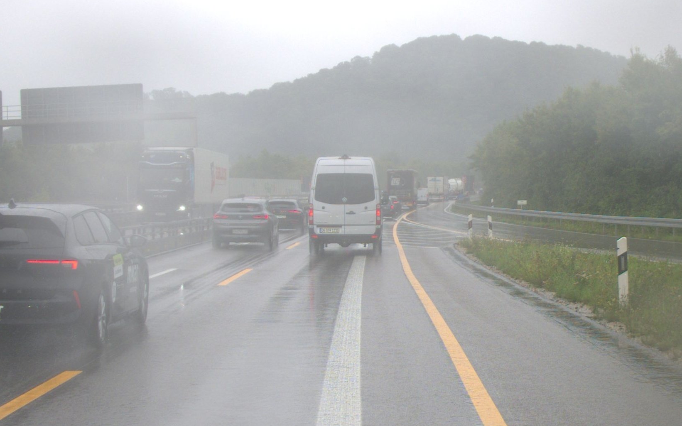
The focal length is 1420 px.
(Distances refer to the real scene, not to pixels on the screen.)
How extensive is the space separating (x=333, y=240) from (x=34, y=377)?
25.0 m

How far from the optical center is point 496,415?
1000 cm

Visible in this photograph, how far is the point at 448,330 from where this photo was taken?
16.3m

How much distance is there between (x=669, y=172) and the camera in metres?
66.5

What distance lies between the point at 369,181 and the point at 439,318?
19.2 m

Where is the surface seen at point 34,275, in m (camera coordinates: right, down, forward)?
(-2.72, 0.56, 12.66)

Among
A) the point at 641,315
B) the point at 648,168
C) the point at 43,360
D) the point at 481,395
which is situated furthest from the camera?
the point at 648,168

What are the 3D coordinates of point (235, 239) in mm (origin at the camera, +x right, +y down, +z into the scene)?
(-3099, 768, 41977)

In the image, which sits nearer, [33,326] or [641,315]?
[33,326]

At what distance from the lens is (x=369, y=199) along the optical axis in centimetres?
3738

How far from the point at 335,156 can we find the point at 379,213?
191 cm

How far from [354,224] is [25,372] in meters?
24.8

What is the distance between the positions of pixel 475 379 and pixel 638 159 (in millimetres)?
63401

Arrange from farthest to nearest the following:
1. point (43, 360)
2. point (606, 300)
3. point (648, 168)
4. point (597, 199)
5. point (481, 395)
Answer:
point (597, 199) > point (648, 168) > point (606, 300) > point (43, 360) > point (481, 395)

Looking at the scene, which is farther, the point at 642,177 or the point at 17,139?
the point at 642,177

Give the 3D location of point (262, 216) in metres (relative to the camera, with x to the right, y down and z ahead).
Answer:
(-2.30, 0.10, 41.88)

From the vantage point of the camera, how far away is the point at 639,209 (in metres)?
71.2

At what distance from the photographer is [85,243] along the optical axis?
12872 millimetres

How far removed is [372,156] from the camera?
123 ft

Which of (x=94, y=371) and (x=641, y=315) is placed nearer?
(x=94, y=371)

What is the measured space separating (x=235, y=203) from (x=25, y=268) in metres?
29.3

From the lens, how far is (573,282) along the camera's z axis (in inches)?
927

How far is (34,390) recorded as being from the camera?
12.5 meters
